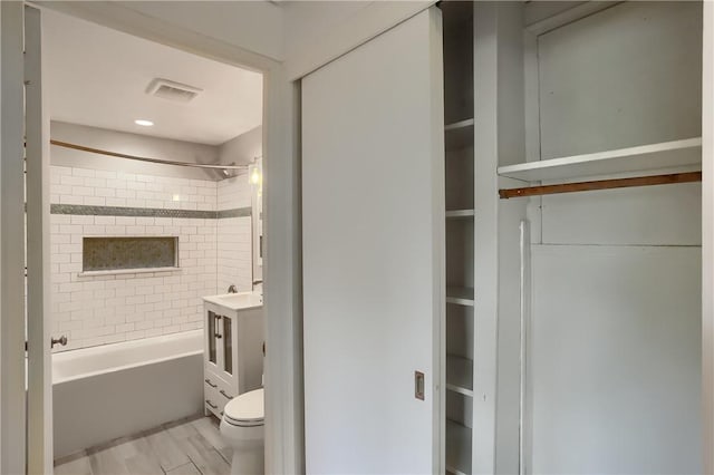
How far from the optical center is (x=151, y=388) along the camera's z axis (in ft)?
9.82

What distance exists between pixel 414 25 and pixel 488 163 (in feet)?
1.60

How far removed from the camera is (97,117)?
3.21 meters

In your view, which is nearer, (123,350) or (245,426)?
(245,426)

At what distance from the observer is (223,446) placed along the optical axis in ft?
8.98

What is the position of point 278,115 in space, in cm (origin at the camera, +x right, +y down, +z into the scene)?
(-36, -55, 173)

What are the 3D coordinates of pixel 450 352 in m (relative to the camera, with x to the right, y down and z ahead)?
(0.40, 0.49, 1.63)

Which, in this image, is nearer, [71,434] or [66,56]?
[66,56]

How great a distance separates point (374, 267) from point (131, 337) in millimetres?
3342

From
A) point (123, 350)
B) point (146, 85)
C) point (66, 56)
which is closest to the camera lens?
point (66, 56)

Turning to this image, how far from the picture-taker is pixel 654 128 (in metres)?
1.12

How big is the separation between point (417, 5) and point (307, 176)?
0.76 m

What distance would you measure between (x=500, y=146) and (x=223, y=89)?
6.96 ft

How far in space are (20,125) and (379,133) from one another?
110 centimetres

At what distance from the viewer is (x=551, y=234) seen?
4.39 feet

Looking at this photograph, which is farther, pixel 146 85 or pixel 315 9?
pixel 146 85

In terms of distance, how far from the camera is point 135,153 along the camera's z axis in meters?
3.72

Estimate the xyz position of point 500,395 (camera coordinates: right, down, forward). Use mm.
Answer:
(465, 512, 1239)

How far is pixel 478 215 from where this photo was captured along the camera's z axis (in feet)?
4.19

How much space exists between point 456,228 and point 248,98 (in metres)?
2.01

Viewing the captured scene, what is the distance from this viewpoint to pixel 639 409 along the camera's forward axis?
1.14 metres

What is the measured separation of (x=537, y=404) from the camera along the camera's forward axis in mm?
1371

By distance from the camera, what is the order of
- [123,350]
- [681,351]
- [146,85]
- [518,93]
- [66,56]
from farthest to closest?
[123,350]
[146,85]
[66,56]
[518,93]
[681,351]
